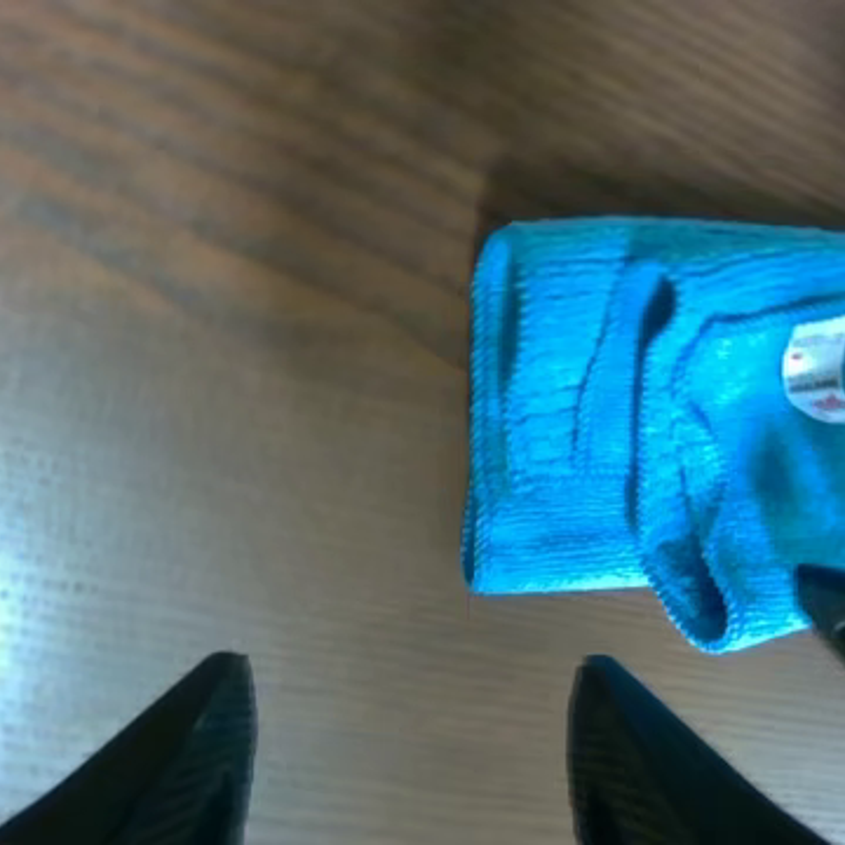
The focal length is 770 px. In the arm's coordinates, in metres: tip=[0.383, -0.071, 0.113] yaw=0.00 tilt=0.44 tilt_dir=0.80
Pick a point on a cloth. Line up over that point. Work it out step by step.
Cloth: at (663, 482)
Going straight down, the gripper lands at: (261, 484)
Gap right in the image ≈ 0.107 m
Gap up in the image ≈ 0.001 m
Image right, in the arm's axes = (cos(yaw), sin(yaw)) = (cos(0.00), sin(0.00)) = (1.000, 0.000)
Image up, in the arm's axes = (-sin(yaw), cos(yaw)) = (0.000, 1.000)
Move = gap right × image right + gap up × image up = 0.107 × (1.000, 0.000) + 0.001 × (0.000, 1.000) = (0.107, 0.001) m
Goal = tip + move = (0.383, -0.071) + (0.107, 0.001) = (0.490, -0.070) m
Length of the move = √(0.107² + 0.001²) = 0.107 m
Already lined up (within 0.02 m)? 0.107 ≥ 0.02, so no
